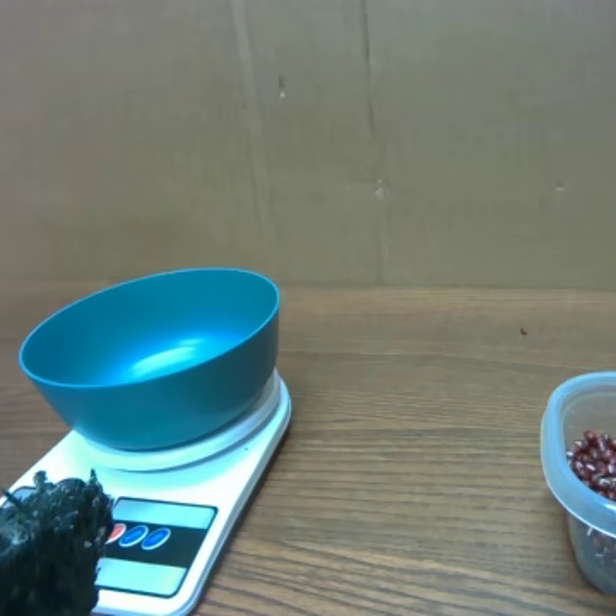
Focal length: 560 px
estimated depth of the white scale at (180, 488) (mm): 336
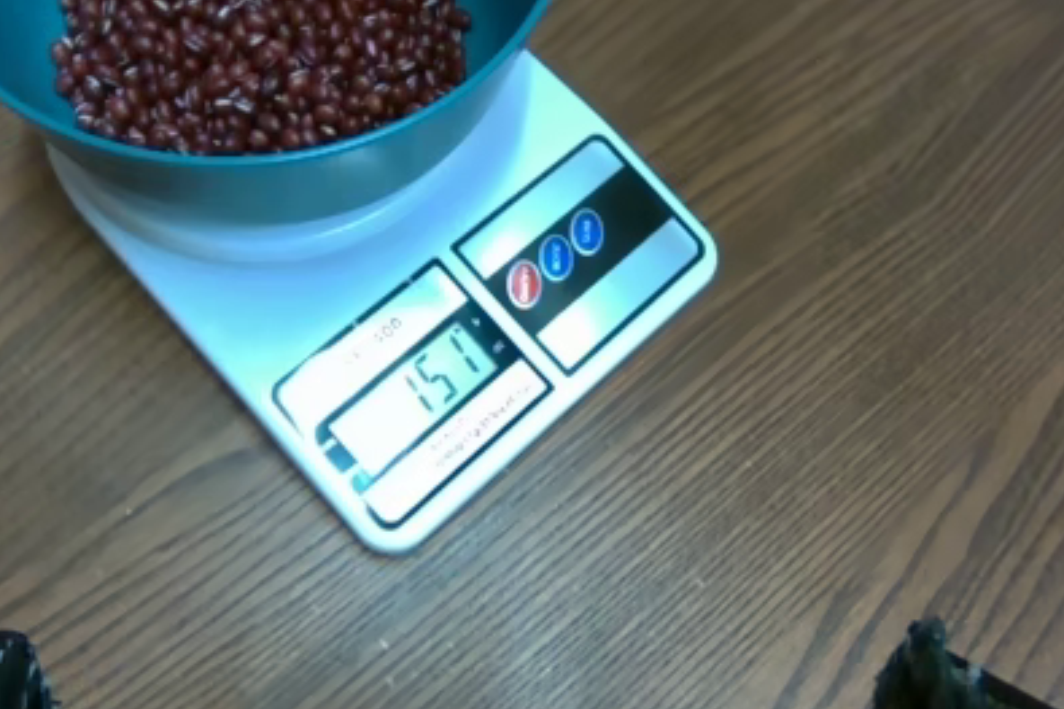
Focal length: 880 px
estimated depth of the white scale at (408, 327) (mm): 270
